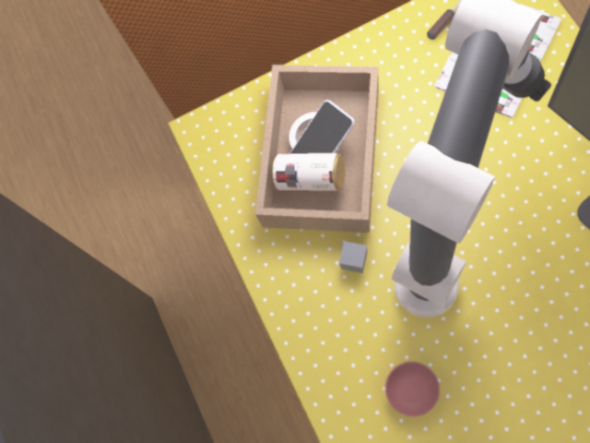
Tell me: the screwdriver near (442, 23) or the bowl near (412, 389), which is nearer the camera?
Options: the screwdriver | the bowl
the bowl

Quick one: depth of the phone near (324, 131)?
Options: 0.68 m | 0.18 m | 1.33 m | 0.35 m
1.33 m

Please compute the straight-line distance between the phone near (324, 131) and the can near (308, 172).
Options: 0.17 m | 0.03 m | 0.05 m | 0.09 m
0.09 m

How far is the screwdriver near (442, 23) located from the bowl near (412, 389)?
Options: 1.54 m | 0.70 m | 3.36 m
0.70 m

